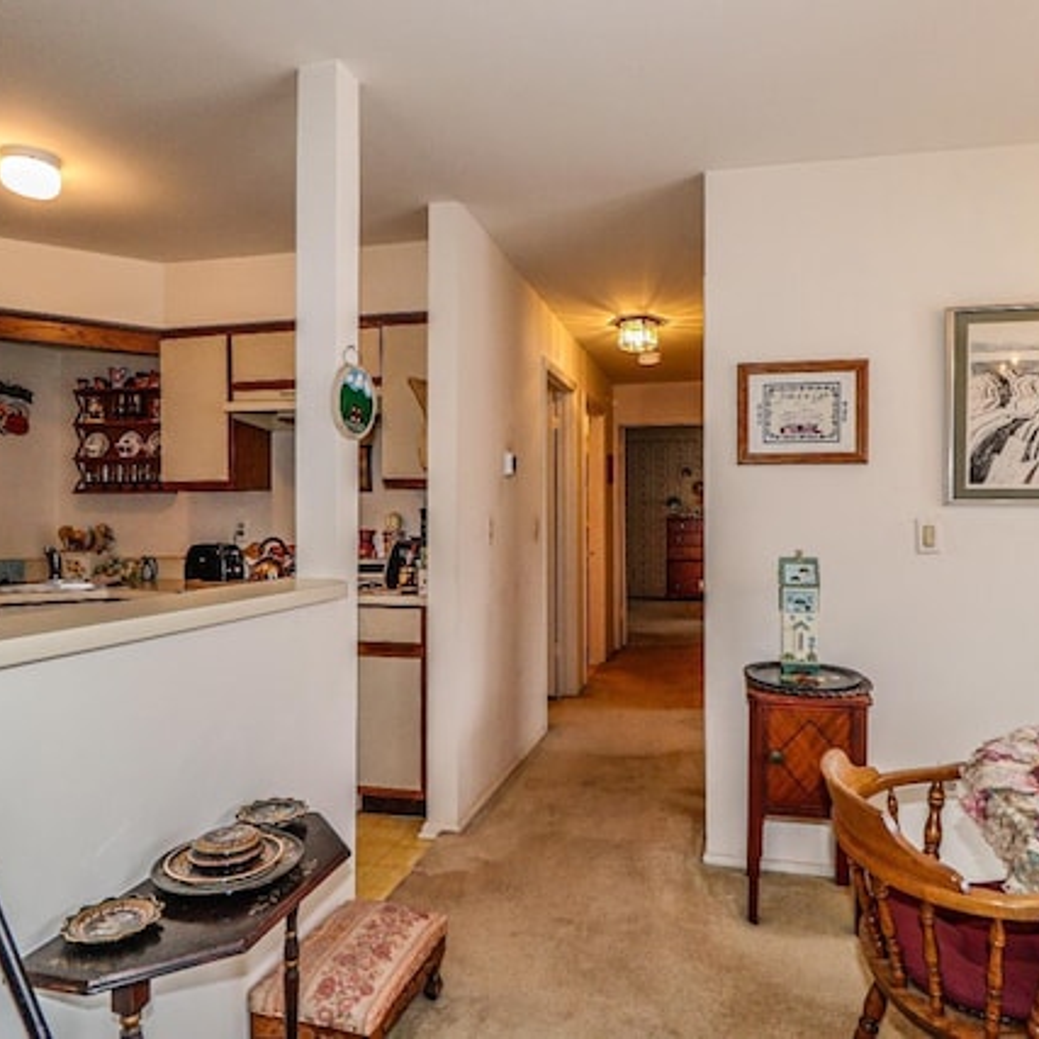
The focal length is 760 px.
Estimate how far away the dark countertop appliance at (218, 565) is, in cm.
378.5
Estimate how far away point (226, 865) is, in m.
1.293
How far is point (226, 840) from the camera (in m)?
1.345
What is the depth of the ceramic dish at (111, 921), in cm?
114.8
